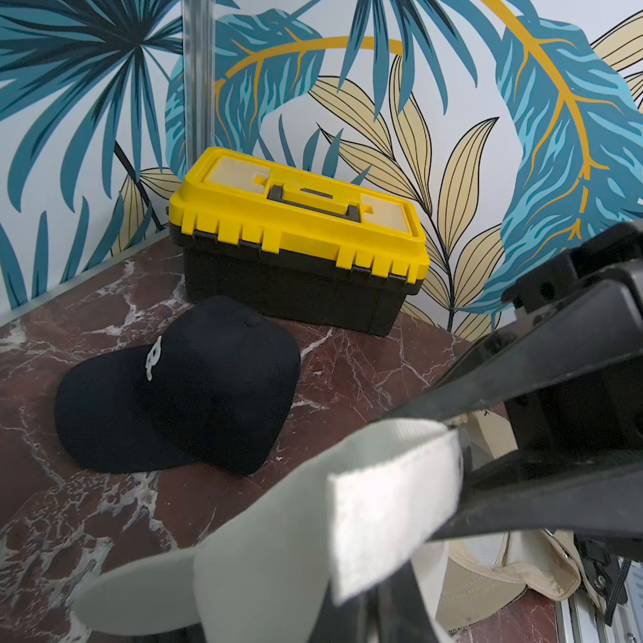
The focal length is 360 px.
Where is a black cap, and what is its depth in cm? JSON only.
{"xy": [184, 400], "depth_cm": 35.8}
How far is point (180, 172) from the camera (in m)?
0.694
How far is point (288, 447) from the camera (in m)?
0.430
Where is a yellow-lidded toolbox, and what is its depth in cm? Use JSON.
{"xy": [309, 246], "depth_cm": 49.1}
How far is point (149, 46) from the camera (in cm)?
53.7
